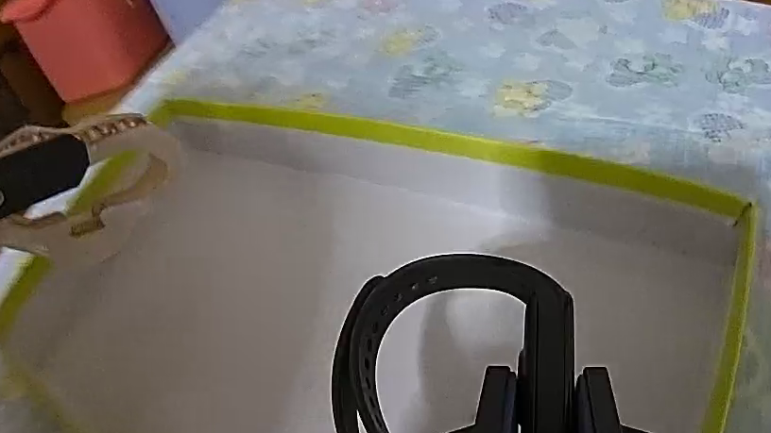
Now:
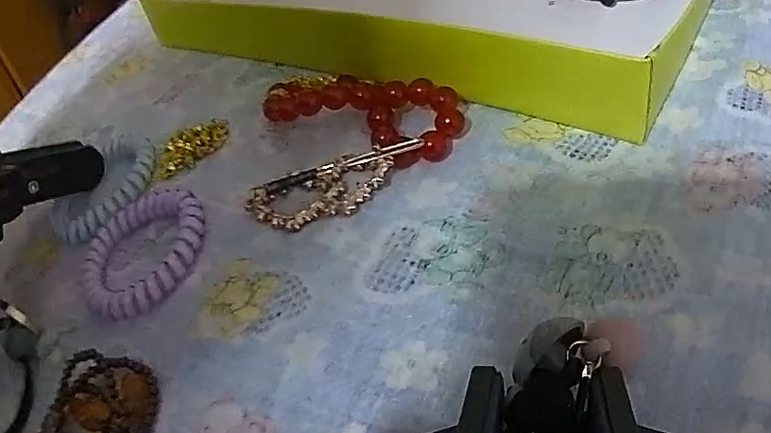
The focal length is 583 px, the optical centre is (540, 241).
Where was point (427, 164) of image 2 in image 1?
out of view
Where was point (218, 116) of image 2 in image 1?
out of view
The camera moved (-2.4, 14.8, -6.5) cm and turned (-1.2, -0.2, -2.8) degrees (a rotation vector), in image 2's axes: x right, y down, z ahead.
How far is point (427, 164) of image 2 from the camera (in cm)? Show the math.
Match in image 1: out of view, so can't triangulate
Depth by eye ~ 18.4 cm
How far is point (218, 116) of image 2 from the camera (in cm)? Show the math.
Match in image 1: out of view, so can't triangulate
Depth by eye ~ 21.3 cm
